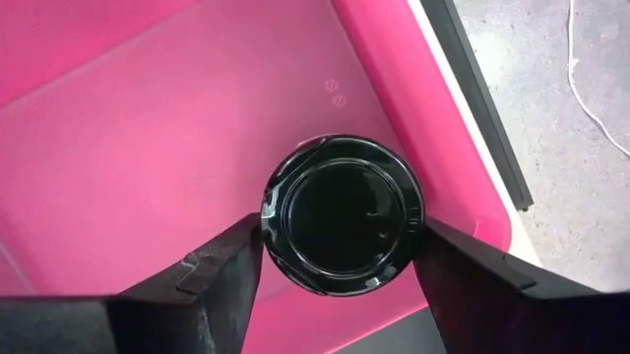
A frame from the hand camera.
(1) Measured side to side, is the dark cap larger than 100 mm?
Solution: Nope
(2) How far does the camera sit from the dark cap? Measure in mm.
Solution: Close to 89 mm.
